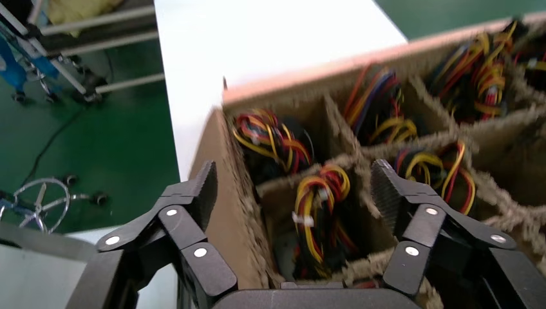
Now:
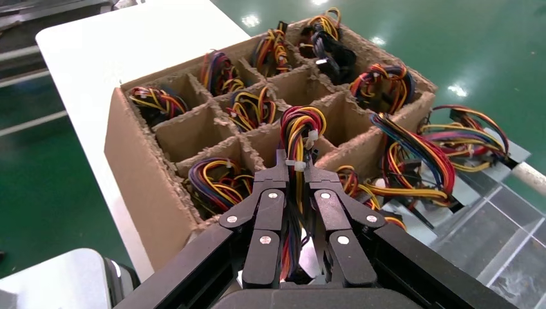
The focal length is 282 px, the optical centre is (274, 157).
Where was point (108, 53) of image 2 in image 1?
[219, 24]
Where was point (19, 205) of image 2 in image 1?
[123, 154]
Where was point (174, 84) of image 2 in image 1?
[301, 109]
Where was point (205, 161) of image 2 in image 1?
hidden
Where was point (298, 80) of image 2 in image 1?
[513, 133]
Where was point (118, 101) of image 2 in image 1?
[215, 133]
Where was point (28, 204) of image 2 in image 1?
[130, 156]
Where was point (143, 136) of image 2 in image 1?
[244, 219]
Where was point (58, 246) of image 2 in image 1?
[146, 202]
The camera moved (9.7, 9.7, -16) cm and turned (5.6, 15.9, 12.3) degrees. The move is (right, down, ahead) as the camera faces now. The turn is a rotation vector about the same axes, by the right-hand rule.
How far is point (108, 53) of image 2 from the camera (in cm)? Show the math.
Match in image 1: (219, 24)
Lens distortion: small
Without the rotation = (219, 24) rotated by (-5.6, -15.9, -12.3) degrees = (108, 68)
Shift in y = 68 − 53 = 15 px
Pixels from centre = 68 − 157 = -89 px
Depth = (focal length × move down − pixels from centre × move ahead) ÷ shift = (282 × 9.7 − (-89) × (-16)) ÷ 15 = (2735.4 − 1424) ÷ 15 = 1311.4 ÷ 15 = 87.4 cm
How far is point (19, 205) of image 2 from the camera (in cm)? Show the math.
Match in image 1: (123, 154)
Lens distortion: small
Without the rotation = (123, 154) rotated by (-5.6, -15.9, -12.3) degrees = (6, 234)
Shift in y = 234 − 205 = 29 px
Pixels from centre = 234 − 157 = 77 px
Depth = (focal length × move down − pixels from centre × move ahead) ÷ shift = (282 × 9.7 − 77 × (-16)) ÷ 29 = (2735.4 − (-1232)) ÷ 29 = 3967.4 ÷ 29 = 136.8 cm
